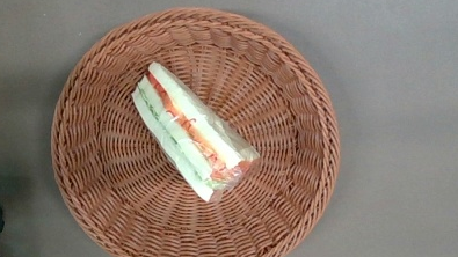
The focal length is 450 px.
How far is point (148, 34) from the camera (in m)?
0.432
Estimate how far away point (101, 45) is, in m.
0.429
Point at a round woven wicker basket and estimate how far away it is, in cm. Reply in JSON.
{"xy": [123, 191], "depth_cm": 51.1}
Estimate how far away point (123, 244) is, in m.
0.492
